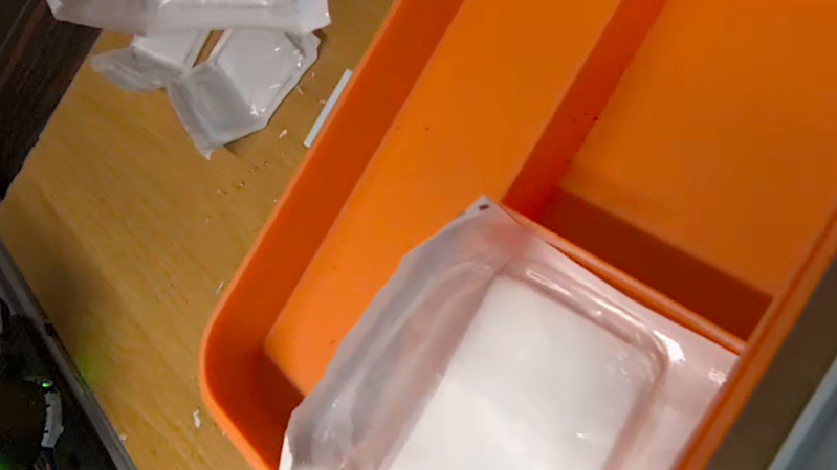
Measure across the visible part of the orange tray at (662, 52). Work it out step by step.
Real size ~ 15.8 cm
Edges: (346, 92), (775, 351)
Size in the image = sqrt((775 - 346)**2 + (351 - 92)**2) = 501 px
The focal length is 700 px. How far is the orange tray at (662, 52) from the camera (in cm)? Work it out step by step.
Depth = focal length * real size / size in the image = 700 * 15.8 / 501 = 22.1 cm
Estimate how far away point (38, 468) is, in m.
0.48
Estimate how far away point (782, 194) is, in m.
0.19
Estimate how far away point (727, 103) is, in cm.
20.3
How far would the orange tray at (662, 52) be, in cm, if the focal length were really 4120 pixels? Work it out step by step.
Depth = focal length * real size / size in the image = 4120 * 15.8 / 501 = 129.9 cm
